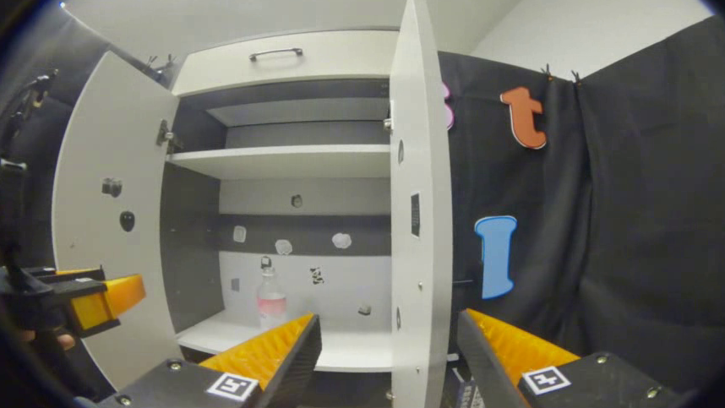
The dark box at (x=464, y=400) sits 17.8 inches from the camera.
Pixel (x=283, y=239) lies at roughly 28.1 inches from the camera.
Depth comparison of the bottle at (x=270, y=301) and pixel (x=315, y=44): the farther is the bottle at (x=270, y=301).
